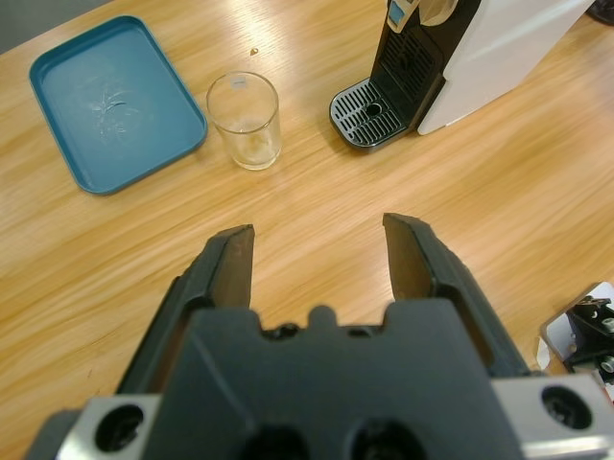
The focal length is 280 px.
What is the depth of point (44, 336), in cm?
30.8
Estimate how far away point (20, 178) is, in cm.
34.4
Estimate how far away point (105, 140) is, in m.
0.357
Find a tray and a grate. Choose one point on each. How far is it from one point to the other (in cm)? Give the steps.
Tray: at (111, 101), depth ~ 36.9 cm
Grate: at (369, 112), depth ~ 36.0 cm
Difference across the image ~ 33.6 cm
Depth difference = 36.9 - 36.0 = 0.9 cm
Distance = sqrt(difference across the image**2 + depth difference**2) = sqrt(33.6**2 + 0.9**2) = 33.6 cm
